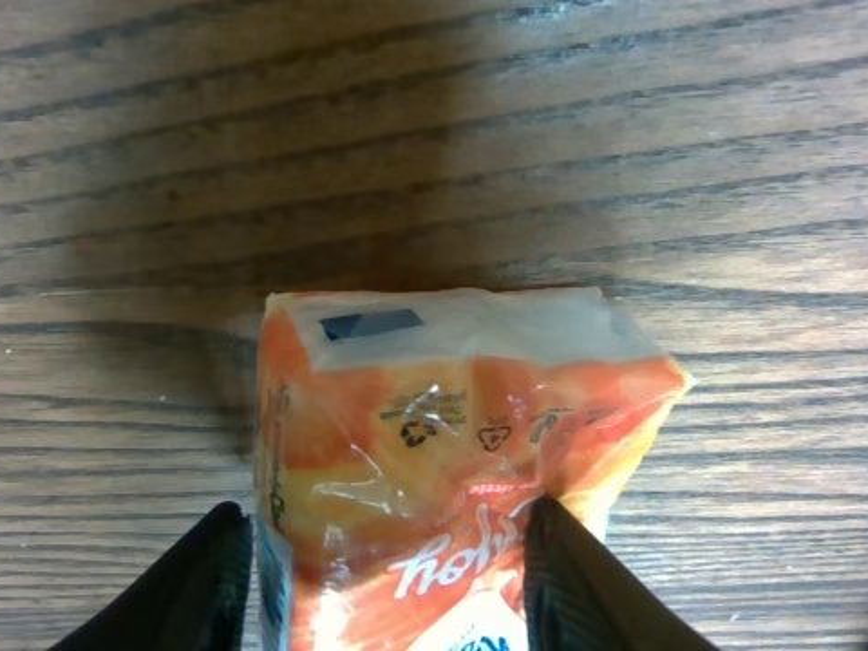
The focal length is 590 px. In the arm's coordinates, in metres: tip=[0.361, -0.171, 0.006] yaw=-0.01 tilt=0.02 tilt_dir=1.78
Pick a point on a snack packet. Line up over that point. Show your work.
Snack packet: at (462, 400)
Spot straight below the gripper: (376, 534)
Gap right in the picture ≈ 0.011 m
Gap up in the picture ≈ 0.031 m
Picture right, in the arm's axes = (cos(yaw), sin(yaw)) = (cos(-0.01), sin(-0.01)) = (1.000, -0.010)
Picture up, in the arm's axes = (-sin(yaw), cos(yaw)) = (0.010, 1.000)
Move = gap right × picture right + gap up × picture up = 0.011 × (1.000, -0.010) + 0.031 × (0.010, 1.000) = (0.011, 0.031) m
Target = tip + move = (0.361, -0.171) + (0.011, 0.031) = (0.372, -0.140) m
Length of the move = √(0.011² + 0.031²) = 0.033 m
Lined up before moving (within 0.02 m)? 0.033 ≥ 0.02, so no
